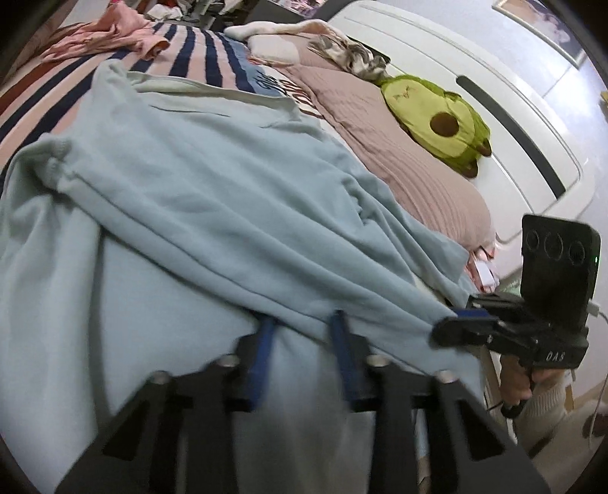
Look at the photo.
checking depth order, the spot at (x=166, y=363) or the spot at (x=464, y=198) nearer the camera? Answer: the spot at (x=166, y=363)
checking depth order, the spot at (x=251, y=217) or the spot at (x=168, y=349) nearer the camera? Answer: the spot at (x=168, y=349)
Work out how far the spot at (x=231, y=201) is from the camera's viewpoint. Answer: 135 millimetres
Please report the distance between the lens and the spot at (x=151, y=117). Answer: 118 millimetres
